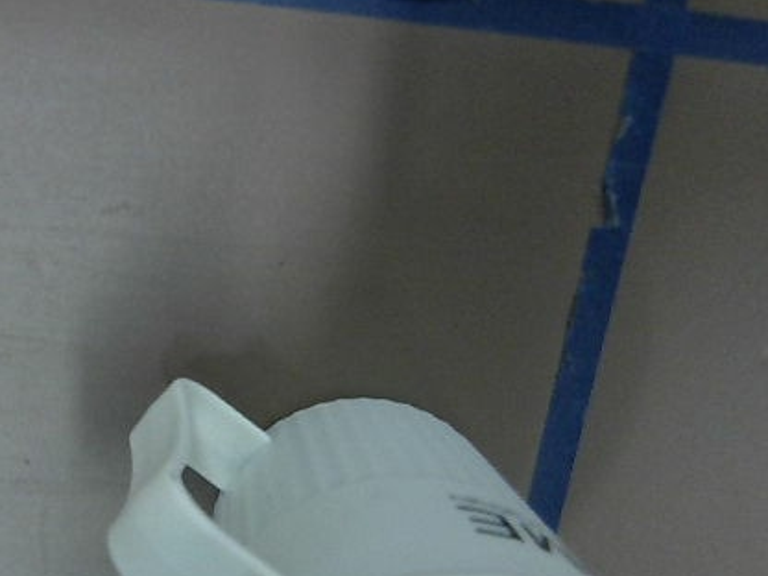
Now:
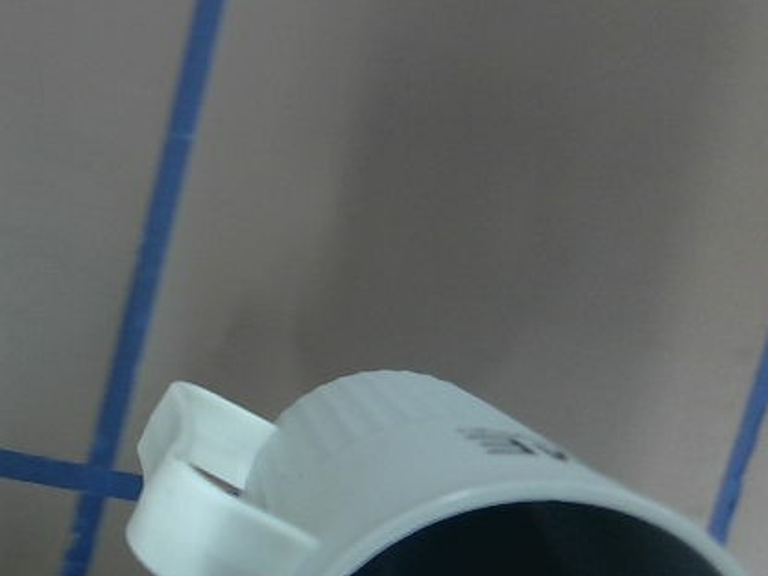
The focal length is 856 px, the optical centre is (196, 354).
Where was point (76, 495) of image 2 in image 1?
[629, 56]
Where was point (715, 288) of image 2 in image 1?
out of view
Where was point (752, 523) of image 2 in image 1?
out of view
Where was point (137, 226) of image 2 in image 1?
out of view
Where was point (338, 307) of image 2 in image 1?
out of view
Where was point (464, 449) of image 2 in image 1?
moved
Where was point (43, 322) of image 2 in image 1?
out of view
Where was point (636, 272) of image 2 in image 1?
out of view
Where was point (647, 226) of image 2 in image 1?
out of view
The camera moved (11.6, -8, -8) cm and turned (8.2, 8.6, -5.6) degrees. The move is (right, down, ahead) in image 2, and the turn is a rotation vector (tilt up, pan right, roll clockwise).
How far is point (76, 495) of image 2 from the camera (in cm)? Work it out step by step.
Match in image 1: (629, 56)
Lens distortion: small
Without the rotation = (629, 56) rotated by (-8.2, -8.6, 5.6) degrees = (485, 234)
Shift in x = 485 - 76 = 409 px
Pixels from centre = 485 - 196 = 289 px
Depth = (focal length * move right - pixels from centre * move ahead) / shift = (856 * 11.6 - 289 * (-8)) / 409 = (9929.6 - (-2312)) / 409 = 12241.6 / 409 = 29.9 cm
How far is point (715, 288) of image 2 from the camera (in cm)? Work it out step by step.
Match in image 1: out of view, so can't triangulate
Depth ~ 31.9 cm
